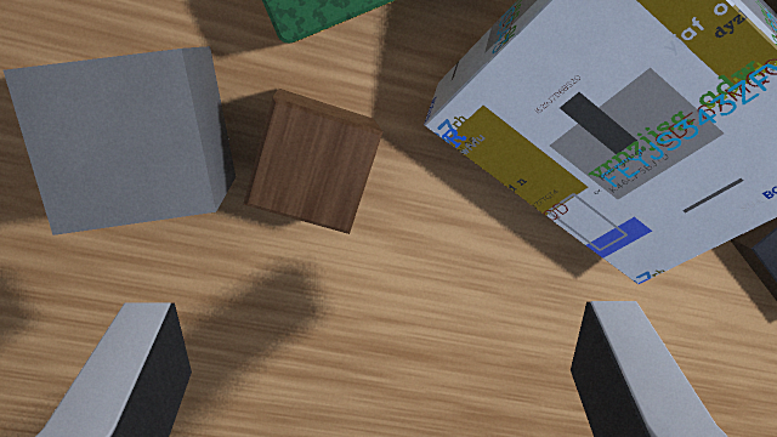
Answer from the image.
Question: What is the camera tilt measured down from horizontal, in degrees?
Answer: 72 deg

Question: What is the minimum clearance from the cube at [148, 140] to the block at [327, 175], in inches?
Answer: 0.2 inches

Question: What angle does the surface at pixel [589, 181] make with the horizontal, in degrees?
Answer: 35 deg

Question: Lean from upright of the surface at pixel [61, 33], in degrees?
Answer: 90 deg

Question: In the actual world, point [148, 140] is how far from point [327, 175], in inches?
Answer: 1.8 inches

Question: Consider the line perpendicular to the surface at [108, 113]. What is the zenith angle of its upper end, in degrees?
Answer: 0 deg

